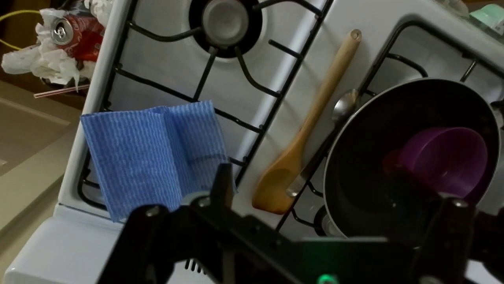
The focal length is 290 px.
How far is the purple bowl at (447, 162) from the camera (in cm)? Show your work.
Physical span ≈ 11.1 cm
Edges: (417, 133), (480, 179)
Span in pixels = √((480 − 417)² + (179 − 133)²) = 78 px
Depth = focal length × physical span / span in pixels = 290 × 11.1 / 78 = 41.3 cm
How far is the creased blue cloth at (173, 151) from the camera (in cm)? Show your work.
Physical span ≈ 17.9 cm
Edges: (95, 171), (223, 140)
Span in pixels = √((223 − 95)² + (171 − 140)²) = 132 px
Depth = focal length × physical span / span in pixels = 290 × 17.9 / 132 = 39.3 cm
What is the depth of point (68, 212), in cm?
45.9
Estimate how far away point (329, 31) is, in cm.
39.4
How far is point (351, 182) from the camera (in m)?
0.453
